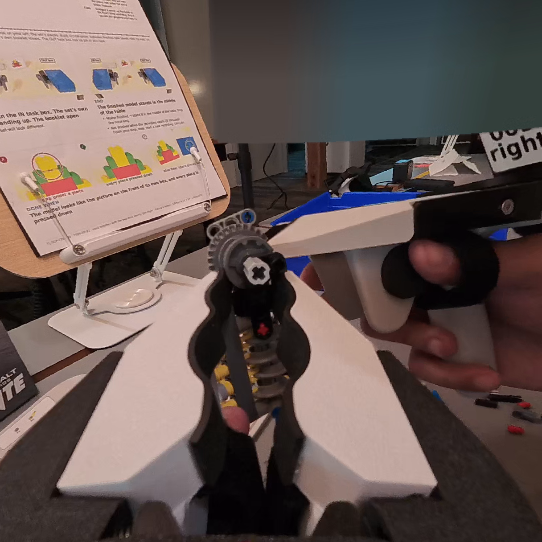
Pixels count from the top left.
the spot at (112, 264) or the small lego assembly located at (236, 248) farther away: The spot at (112, 264)
the spot at (186, 107) or the spot at (116, 358) farther away: The spot at (186, 107)
the spot at (186, 347) or the spot at (461, 230) farther away: The spot at (461, 230)
the spot at (78, 484) or the spot at (42, 185) farther away: The spot at (42, 185)
measured distance the spot at (461, 230) to the small lego assembly located at (236, 248): 0.10 metres
